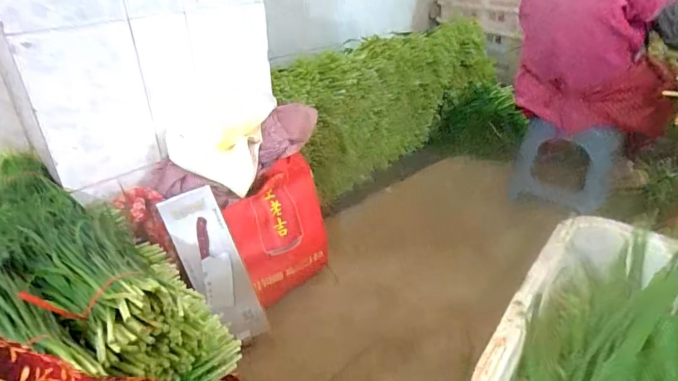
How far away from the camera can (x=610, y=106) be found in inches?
48.32

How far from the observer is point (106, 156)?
0.906 meters

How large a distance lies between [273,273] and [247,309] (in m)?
0.119

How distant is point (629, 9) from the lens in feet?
3.395

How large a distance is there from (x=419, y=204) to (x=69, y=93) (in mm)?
1021

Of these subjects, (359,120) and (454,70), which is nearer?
(359,120)

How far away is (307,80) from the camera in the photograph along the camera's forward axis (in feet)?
4.099

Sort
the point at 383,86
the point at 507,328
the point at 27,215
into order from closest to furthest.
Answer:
the point at 507,328 → the point at 27,215 → the point at 383,86

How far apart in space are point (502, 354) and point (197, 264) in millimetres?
613

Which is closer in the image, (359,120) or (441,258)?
(441,258)

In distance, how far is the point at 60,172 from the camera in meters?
0.868

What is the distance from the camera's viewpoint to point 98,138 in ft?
2.952

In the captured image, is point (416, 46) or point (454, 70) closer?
point (416, 46)

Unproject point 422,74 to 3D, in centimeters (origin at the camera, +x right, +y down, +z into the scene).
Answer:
(32.4, -44.9, 169.5)

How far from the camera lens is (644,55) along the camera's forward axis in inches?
45.56

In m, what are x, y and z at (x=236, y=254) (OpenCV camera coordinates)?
(-0.211, 0.130, 0.897)

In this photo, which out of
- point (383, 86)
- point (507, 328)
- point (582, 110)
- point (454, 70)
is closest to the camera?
point (507, 328)

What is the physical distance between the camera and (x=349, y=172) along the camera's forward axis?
1430mm

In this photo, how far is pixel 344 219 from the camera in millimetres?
1430

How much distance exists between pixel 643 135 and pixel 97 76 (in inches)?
56.78

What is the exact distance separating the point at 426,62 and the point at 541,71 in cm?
51.6

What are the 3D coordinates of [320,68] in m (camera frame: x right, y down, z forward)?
(-0.056, -0.364, 1.303)

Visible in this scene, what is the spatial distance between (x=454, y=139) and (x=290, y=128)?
108.4cm
